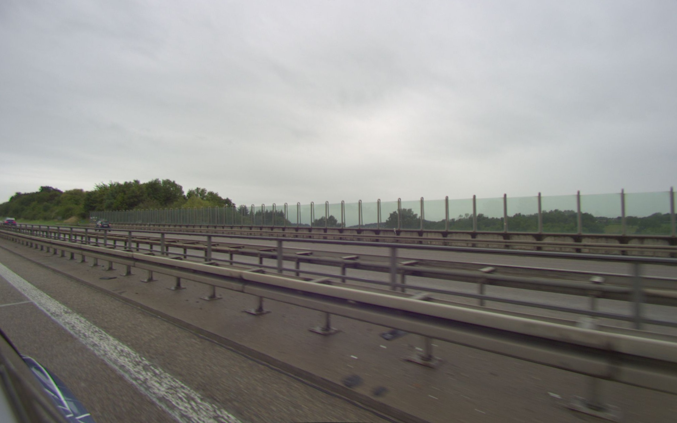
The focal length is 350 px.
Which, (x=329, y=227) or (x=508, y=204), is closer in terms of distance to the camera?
(x=508, y=204)

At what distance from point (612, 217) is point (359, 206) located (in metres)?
17.5

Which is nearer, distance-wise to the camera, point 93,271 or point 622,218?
point 93,271

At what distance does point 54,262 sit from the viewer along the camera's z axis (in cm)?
1145

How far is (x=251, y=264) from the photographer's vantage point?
39.4 ft

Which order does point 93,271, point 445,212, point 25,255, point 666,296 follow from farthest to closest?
point 445,212 > point 25,255 > point 93,271 > point 666,296

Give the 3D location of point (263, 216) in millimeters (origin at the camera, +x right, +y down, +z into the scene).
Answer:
(-7998, 717, 40308)

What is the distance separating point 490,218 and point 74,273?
887 inches

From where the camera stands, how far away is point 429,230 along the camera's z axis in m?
26.4

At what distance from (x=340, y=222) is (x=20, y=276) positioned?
975 inches

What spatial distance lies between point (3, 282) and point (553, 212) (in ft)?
81.4

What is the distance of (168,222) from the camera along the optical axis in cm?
5685

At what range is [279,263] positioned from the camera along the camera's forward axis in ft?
40.0

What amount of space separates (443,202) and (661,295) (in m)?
22.1

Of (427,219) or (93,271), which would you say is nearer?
(93,271)

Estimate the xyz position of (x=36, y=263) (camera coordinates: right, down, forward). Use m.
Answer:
(-9.77, 1.69, 11.58)

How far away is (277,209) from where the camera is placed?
3874 centimetres

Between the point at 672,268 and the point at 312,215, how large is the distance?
2636 cm

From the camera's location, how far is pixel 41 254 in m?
14.4

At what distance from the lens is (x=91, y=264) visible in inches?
431

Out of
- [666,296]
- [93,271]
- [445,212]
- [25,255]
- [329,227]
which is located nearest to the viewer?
[666,296]

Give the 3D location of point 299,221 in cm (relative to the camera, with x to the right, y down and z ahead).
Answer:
(-352, 113, 3638)

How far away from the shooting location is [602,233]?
64.3 feet
